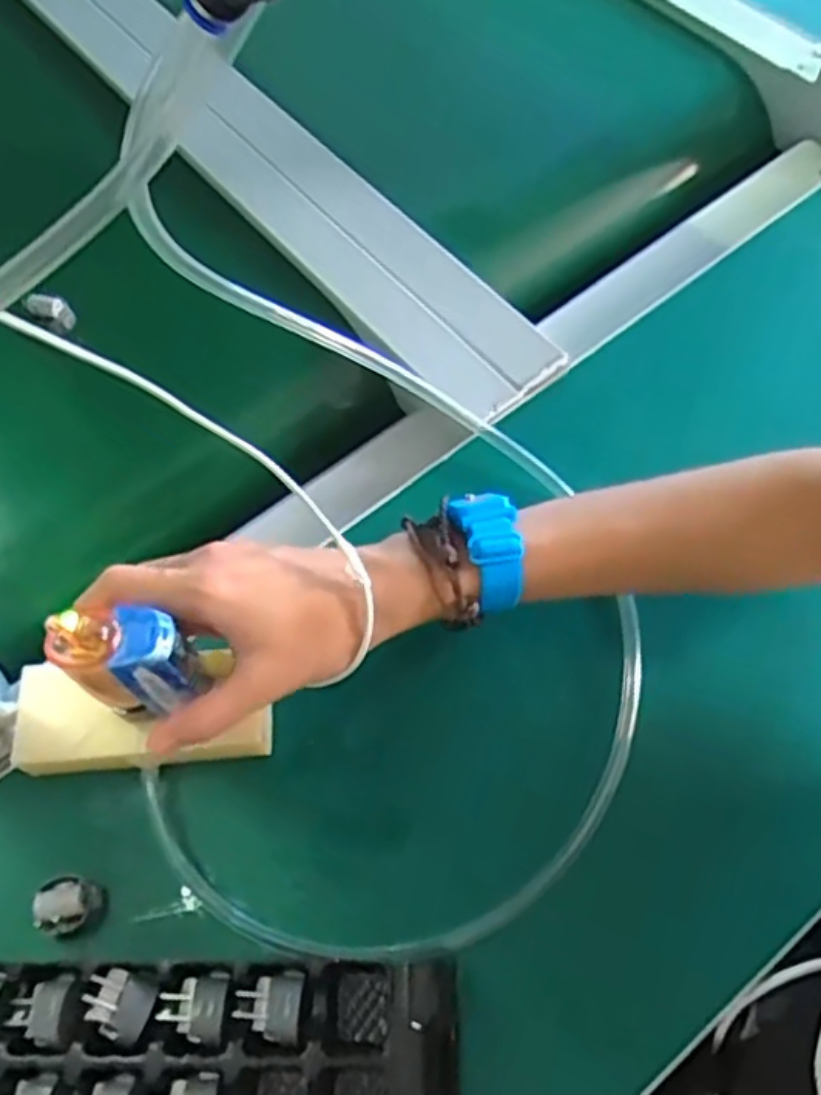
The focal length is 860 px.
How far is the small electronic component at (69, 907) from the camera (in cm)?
38.8
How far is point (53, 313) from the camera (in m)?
0.55
